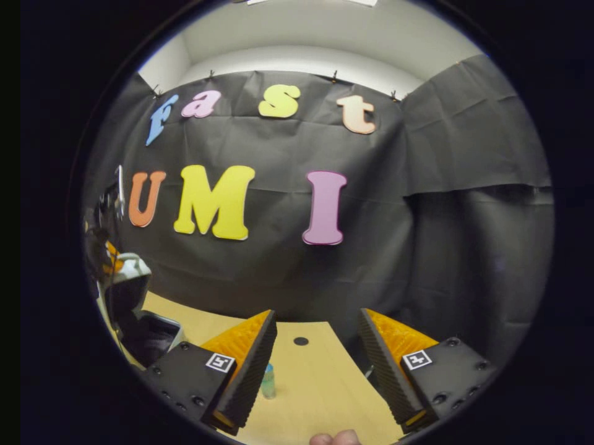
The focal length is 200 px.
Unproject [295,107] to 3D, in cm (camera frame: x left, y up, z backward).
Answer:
(2.4, 58.7, -74.2)

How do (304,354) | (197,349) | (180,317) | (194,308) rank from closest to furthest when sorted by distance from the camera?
(197,349), (304,354), (180,317), (194,308)

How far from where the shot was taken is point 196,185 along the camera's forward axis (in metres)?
0.68

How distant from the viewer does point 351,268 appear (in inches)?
28.38

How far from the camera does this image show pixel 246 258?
2.199ft

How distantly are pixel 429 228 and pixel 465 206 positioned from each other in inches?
8.11

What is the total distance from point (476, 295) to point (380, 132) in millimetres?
909

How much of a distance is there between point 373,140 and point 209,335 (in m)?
1.10

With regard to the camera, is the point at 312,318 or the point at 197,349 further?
the point at 312,318

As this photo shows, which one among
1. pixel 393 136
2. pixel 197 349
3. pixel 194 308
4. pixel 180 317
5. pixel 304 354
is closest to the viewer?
pixel 197 349

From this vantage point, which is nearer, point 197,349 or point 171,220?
point 197,349

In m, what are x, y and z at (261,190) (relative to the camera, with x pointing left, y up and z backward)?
(0.129, 0.129, -0.688)

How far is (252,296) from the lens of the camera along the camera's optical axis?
0.68 meters

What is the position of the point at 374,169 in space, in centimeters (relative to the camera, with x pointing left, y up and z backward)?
(-32.3, 25.9, -75.9)

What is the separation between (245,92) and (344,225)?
0.85m

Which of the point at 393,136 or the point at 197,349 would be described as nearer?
the point at 197,349

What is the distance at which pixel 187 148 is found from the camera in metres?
0.69

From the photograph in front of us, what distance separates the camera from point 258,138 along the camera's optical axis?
2.366 ft

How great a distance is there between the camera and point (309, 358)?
442 mm

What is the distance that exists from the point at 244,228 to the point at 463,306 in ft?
2.96

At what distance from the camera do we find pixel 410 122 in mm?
798

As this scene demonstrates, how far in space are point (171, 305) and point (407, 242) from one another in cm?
109.6

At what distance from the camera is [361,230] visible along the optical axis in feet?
2.40
